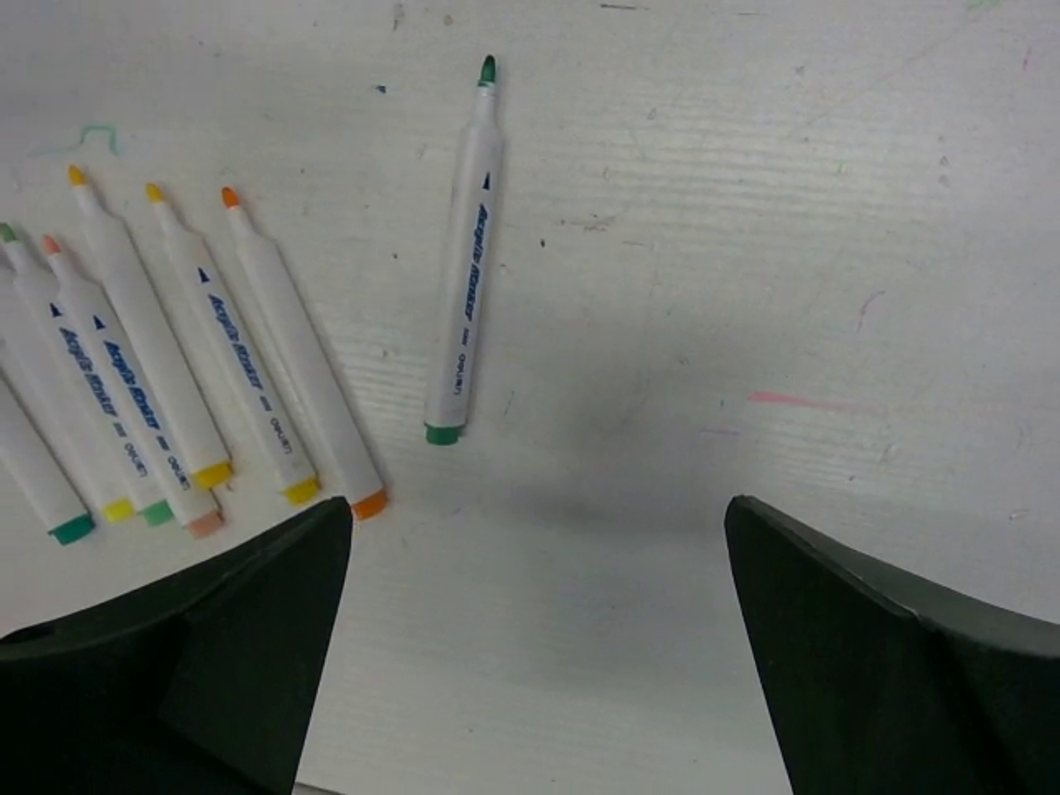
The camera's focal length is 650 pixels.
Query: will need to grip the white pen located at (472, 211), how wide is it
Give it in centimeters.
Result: Roughly 1.2 centimeters
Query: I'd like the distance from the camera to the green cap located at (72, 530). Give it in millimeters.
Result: Roughly 232 millimeters
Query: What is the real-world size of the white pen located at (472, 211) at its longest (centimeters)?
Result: Roughly 11.3 centimeters
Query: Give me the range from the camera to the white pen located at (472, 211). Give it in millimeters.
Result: Roughly 189 millimeters
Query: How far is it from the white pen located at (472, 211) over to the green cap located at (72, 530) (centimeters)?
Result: Roughly 18.6 centimeters
